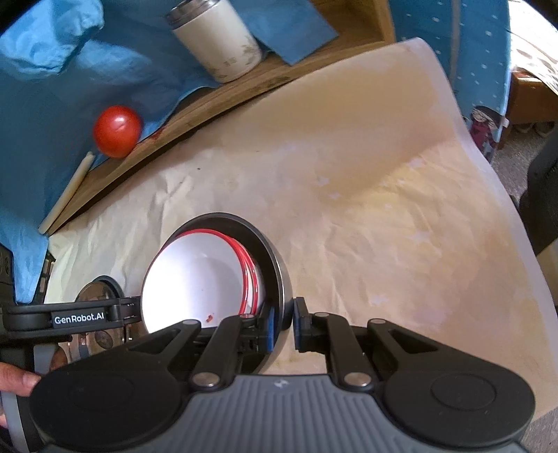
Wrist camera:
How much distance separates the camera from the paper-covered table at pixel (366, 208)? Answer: 0.201 meters
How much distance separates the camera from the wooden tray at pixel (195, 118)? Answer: 0.247 meters
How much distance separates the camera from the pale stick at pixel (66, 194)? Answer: 0.343 meters
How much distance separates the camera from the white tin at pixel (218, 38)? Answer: 0.188 meters
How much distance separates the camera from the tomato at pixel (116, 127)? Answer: 0.249 meters
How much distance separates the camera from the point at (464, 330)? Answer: 0.140 meters
